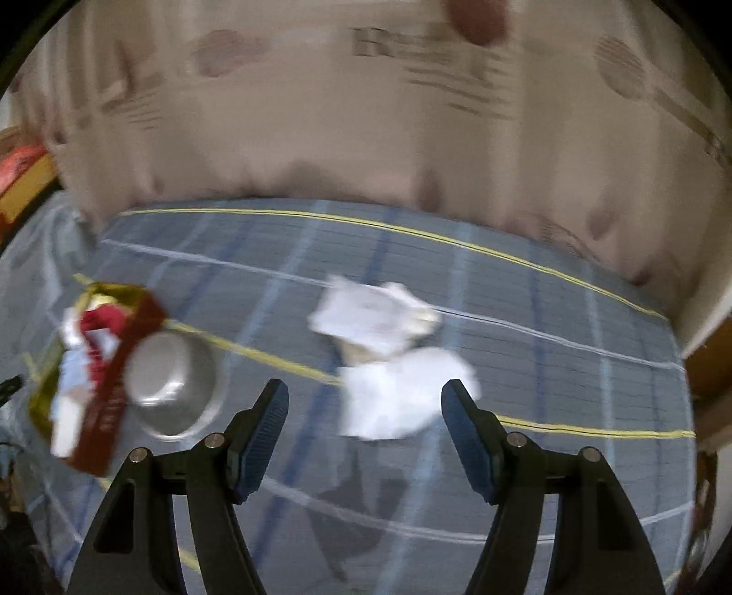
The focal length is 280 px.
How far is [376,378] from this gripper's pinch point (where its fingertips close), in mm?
84

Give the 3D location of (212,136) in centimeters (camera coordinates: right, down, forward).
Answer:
(-24.3, -27.8, 33.9)

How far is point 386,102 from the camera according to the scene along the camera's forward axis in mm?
272

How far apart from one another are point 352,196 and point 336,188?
26 millimetres

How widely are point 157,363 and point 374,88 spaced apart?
0.38 metres

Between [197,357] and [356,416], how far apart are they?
0.16 meters

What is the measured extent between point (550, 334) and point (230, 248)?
43.8 centimetres

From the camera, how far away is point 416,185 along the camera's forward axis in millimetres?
357

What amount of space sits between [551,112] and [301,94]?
0.31m

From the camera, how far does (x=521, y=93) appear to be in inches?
8.15

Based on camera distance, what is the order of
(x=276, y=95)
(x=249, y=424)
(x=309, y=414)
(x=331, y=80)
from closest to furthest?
(x=249, y=424), (x=309, y=414), (x=331, y=80), (x=276, y=95)

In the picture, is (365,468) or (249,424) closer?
(249,424)

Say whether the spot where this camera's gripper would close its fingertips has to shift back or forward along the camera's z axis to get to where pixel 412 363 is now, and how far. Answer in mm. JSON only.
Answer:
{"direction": "forward", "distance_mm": 94}

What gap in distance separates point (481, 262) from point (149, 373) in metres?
0.40

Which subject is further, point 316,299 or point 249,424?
point 316,299

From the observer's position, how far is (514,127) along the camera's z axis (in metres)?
0.24

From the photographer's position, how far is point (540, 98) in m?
0.20

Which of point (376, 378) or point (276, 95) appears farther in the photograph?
point (276, 95)

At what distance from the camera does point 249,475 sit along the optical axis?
6.7 centimetres

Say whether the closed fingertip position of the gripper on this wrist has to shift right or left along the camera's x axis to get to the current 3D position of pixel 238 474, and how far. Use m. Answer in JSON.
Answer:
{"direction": "left", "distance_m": 0.036}

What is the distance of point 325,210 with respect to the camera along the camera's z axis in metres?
0.39

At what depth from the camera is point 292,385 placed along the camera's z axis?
251 millimetres

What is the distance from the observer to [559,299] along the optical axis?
0.31m

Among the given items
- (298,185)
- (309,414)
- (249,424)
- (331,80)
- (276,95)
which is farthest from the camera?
(298,185)

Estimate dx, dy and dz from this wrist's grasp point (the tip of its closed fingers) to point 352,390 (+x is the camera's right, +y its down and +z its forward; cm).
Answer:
(-1.1, 2.5, 8.4)

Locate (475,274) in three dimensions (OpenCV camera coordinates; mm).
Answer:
(139, -45, 332)

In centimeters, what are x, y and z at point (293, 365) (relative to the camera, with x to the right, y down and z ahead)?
(-6.9, 5.3, 26.4)
